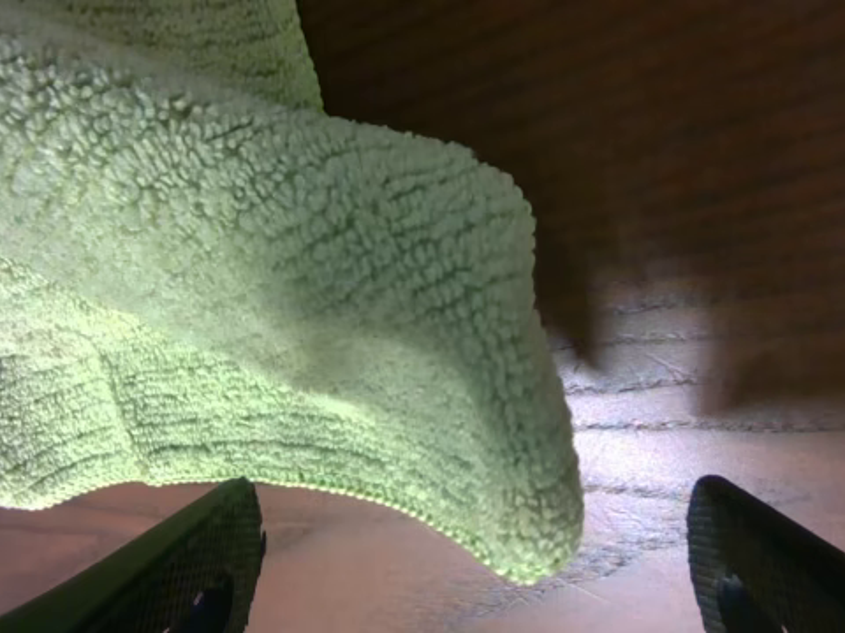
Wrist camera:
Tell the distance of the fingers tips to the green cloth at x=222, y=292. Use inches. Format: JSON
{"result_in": 2.1}
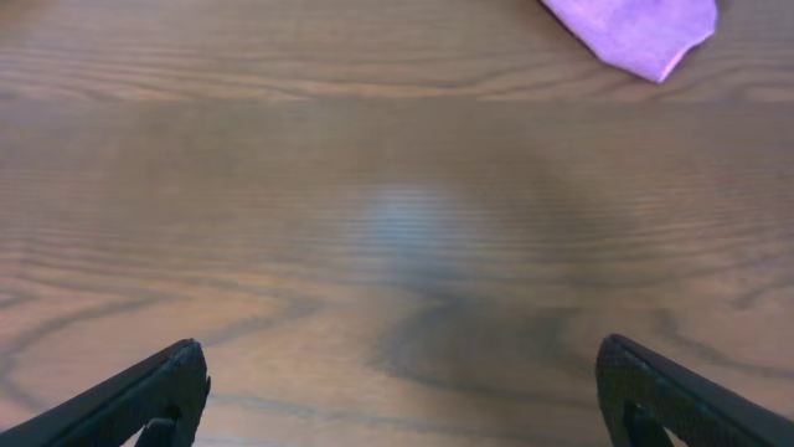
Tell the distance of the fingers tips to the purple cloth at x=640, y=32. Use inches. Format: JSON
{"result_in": 14.4}
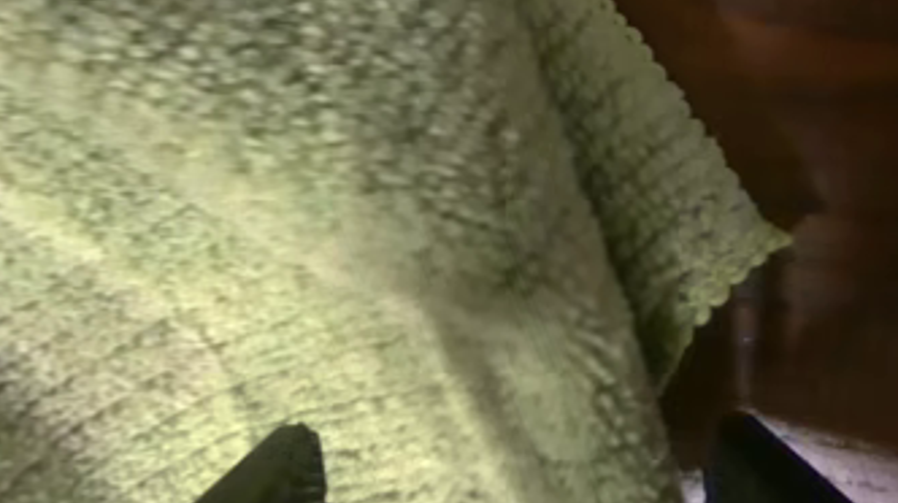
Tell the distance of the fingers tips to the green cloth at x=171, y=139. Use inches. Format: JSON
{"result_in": 2.0}
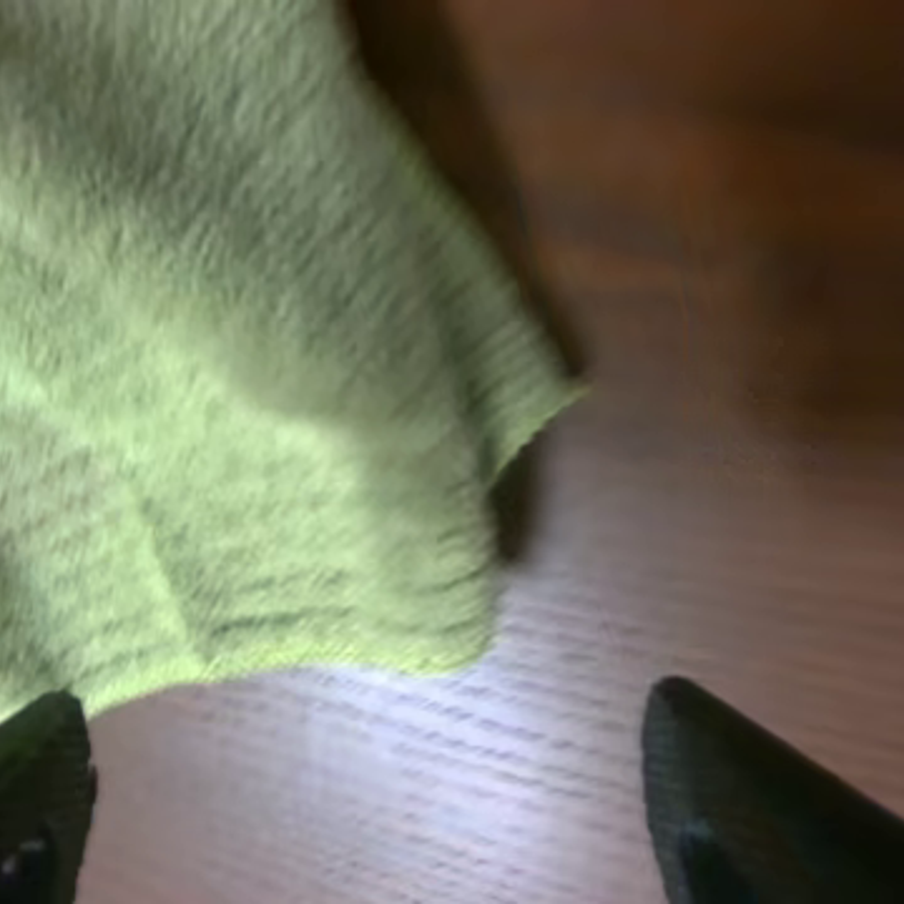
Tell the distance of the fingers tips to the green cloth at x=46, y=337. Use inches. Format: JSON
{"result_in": 3.3}
